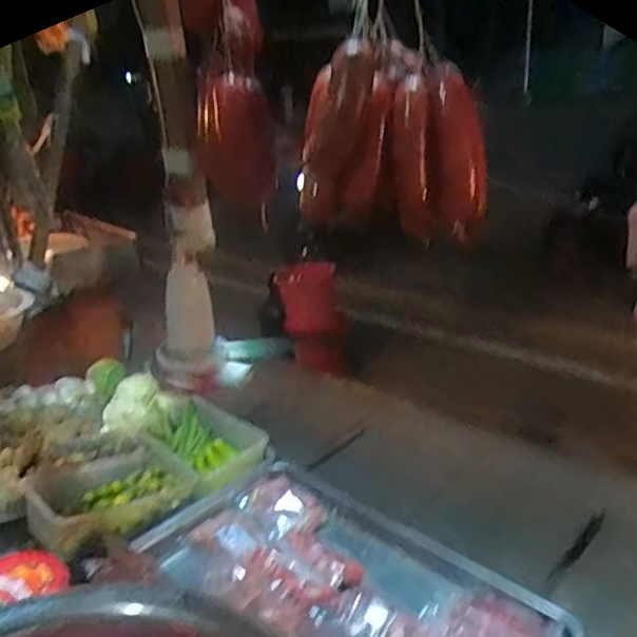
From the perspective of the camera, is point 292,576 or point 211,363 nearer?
point 211,363

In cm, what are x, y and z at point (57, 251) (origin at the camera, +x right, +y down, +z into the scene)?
(-75.7, -19.4, 189.5)

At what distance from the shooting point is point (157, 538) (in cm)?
101.7

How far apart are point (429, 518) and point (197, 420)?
1.275 meters

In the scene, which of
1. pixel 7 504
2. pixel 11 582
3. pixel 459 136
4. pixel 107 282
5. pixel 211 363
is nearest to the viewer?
pixel 459 136

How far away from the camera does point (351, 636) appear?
837 millimetres

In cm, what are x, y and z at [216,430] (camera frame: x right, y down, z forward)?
(-20.7, 22.9, 133.2)

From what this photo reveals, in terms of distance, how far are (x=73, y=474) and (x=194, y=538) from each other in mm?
232

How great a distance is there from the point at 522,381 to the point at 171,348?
186.3 cm

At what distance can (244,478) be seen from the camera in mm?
1122

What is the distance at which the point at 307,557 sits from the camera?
94.0cm

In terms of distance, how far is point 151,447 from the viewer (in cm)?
118.3

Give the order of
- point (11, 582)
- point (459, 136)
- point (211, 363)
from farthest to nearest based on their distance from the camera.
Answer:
point (11, 582)
point (211, 363)
point (459, 136)

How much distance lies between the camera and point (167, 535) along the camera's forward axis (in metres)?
1.026

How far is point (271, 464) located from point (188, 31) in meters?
0.745

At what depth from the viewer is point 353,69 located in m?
0.414

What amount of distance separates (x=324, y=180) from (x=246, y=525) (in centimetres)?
75.4

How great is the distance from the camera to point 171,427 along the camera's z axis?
1259 millimetres

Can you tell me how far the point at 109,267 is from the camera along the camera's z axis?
2.116m

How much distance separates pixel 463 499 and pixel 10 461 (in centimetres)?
163.8

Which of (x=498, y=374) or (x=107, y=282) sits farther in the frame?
(x=498, y=374)

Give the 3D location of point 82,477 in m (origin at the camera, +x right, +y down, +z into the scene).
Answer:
(-0.391, 0.263, 1.084)

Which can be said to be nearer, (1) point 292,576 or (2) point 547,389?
(1) point 292,576
